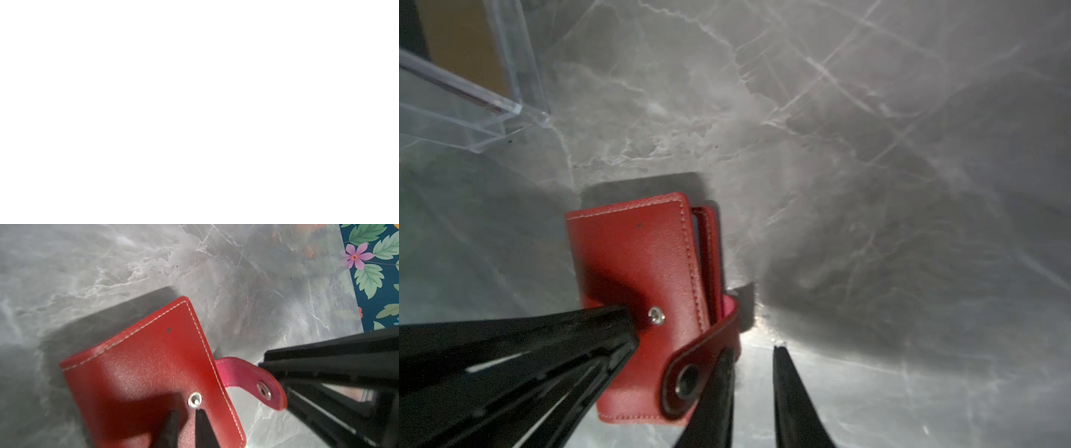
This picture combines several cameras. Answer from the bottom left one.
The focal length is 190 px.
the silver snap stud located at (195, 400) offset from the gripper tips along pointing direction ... 1cm
